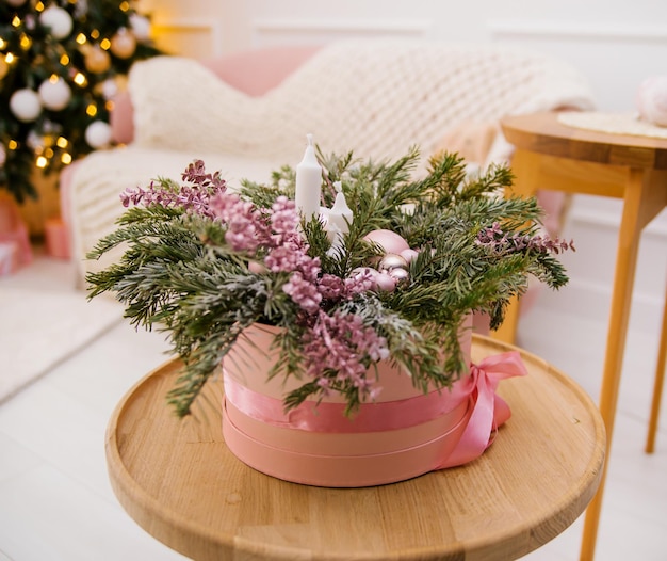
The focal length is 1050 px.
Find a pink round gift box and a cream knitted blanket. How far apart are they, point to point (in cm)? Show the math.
Pink round gift box: at (329, 431), depth ≈ 91.0 cm
Cream knitted blanket: at (314, 103), depth ≈ 244.4 cm
Difference across the image ≈ 54.5 cm
Depth difference = 244.4 - 91.0 = 153.4 cm
Distance = sqrt(difference across the image^2 + depth difference^2) = sqrt(54.5^2 + 153.4^2) = 162.8 cm
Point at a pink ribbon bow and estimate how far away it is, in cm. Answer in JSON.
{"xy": [485, 406], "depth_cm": 99.4}
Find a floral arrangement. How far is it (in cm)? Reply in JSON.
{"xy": [326, 267], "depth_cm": 94.6}
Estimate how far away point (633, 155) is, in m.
1.267
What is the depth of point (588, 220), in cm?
237.8
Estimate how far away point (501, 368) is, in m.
1.043
